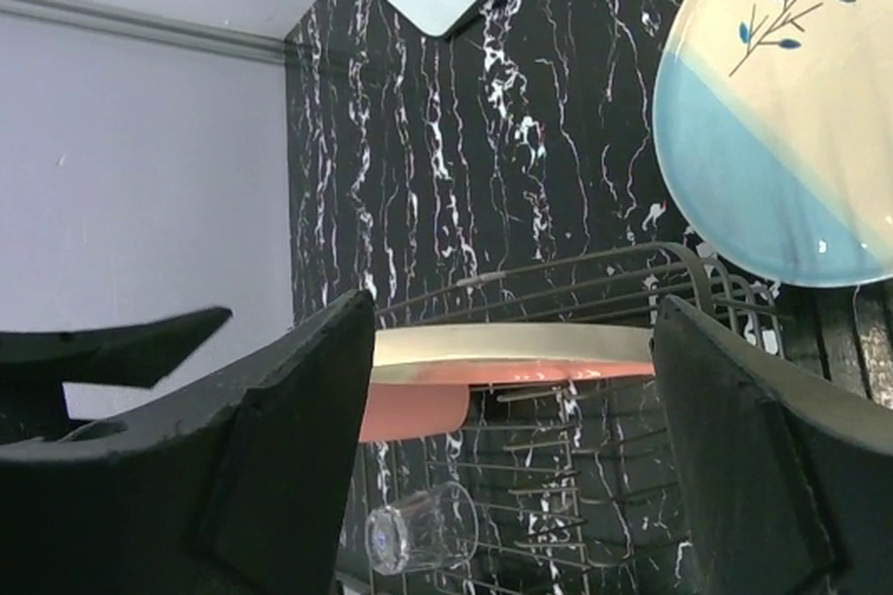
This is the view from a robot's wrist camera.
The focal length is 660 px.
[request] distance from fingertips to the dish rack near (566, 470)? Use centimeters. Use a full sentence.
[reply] The gap from the gripper tips to the dish rack is around 37.1 centimeters.
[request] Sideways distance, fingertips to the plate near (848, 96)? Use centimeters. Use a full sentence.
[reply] Centering the tool tip on the plate near (848, 96) calls for a sideways translation of 16.9 centimeters right.
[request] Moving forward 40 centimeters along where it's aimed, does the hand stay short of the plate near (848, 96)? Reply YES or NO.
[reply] NO.
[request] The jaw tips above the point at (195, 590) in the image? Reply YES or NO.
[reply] YES.
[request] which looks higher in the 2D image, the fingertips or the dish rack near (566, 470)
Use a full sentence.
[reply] In the 2D image, the fingertips appear higher than the dish rack near (566, 470).
